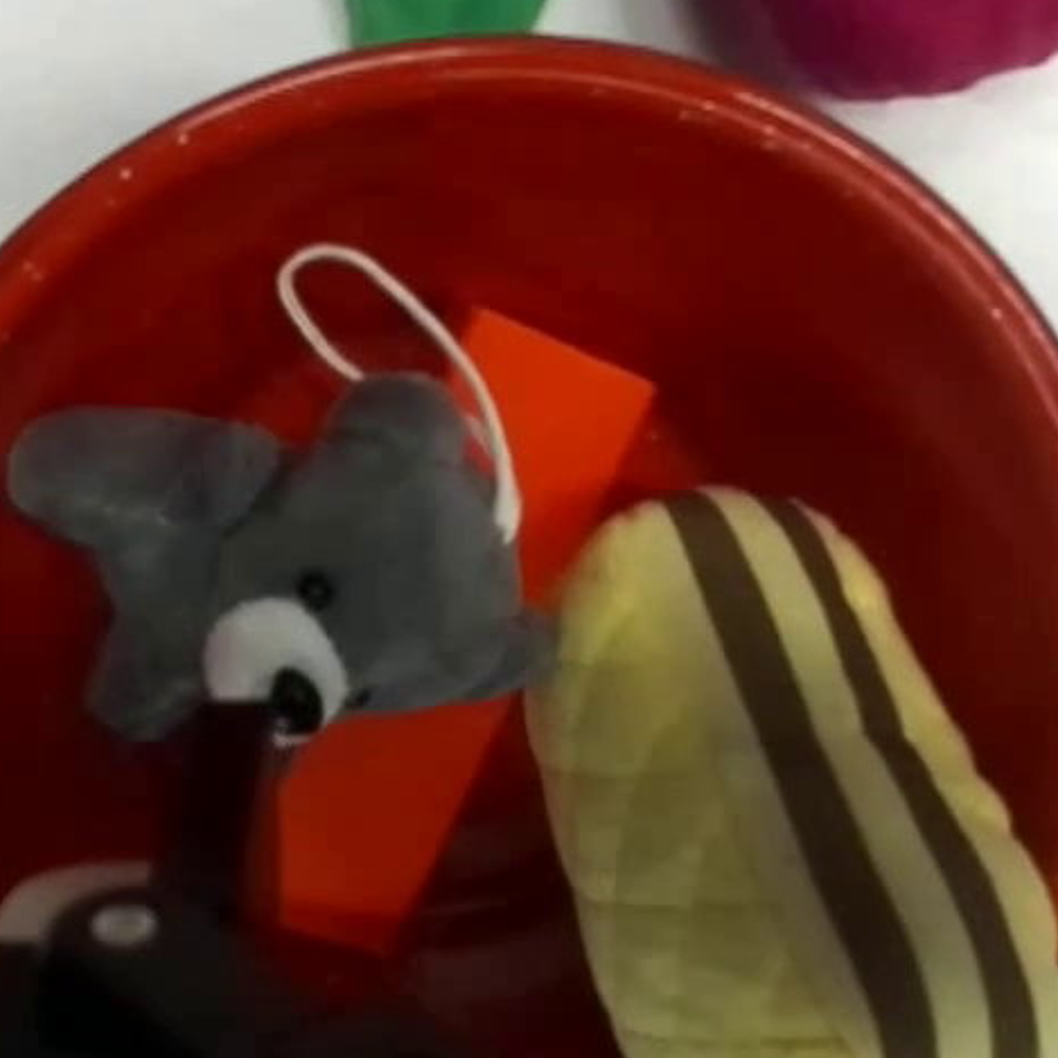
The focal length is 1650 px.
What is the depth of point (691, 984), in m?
0.187
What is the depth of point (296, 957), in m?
0.233
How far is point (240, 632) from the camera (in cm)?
19.4
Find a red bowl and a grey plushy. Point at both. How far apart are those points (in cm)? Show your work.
Red bowl: pixel (601, 192), depth ≈ 19.9 cm
Grey plushy: pixel (310, 583), depth ≈ 19.5 cm
Gap across the image ≈ 5.8 cm
Depth gap = 19.9 − 19.5 = 0.4 cm
Straight-line distance = √(gap across the image² + depth gap²) = √(5.8² + 0.4²) = 5.8 cm
